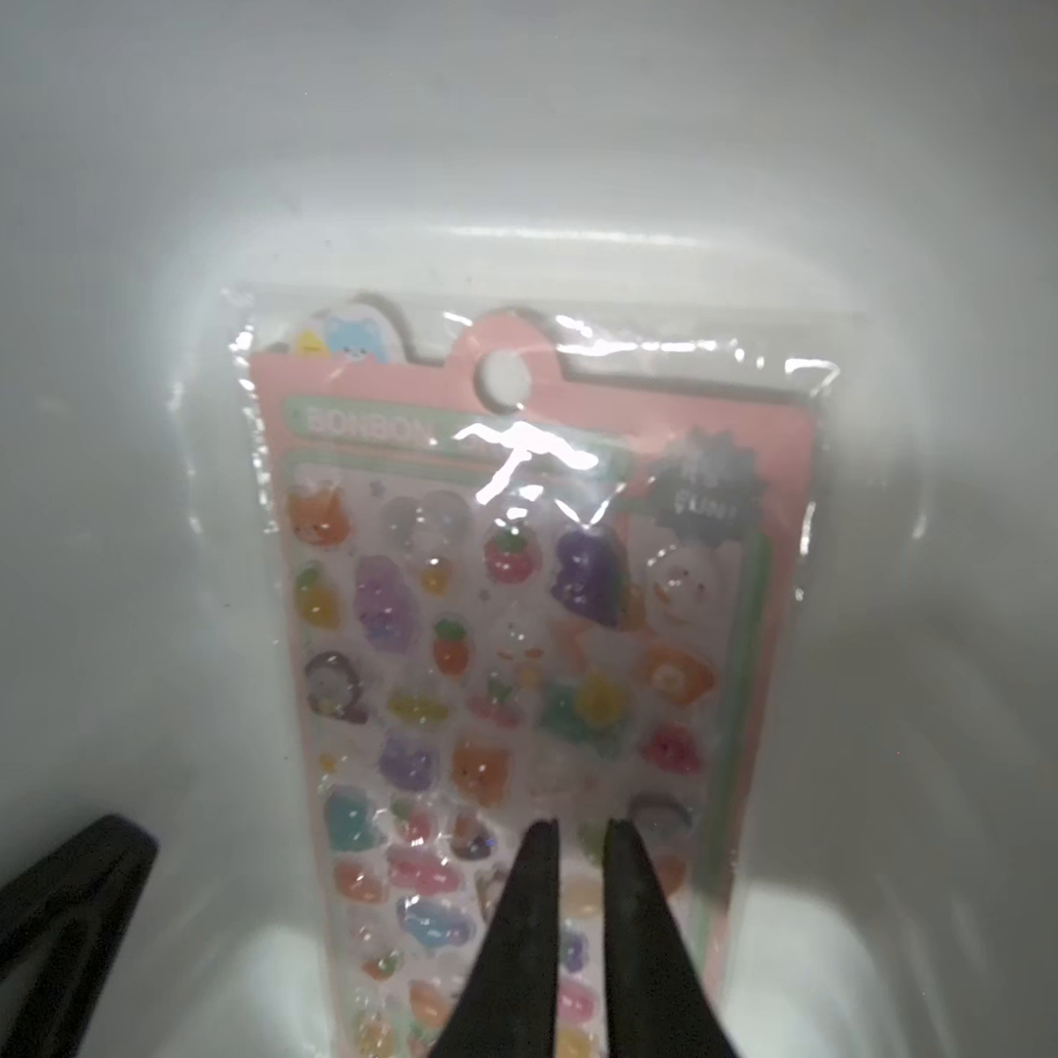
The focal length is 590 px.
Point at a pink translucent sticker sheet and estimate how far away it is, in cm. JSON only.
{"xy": [545, 563], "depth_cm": 9.6}
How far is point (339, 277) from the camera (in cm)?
8.2
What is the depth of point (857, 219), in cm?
6.6
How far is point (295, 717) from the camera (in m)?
0.119
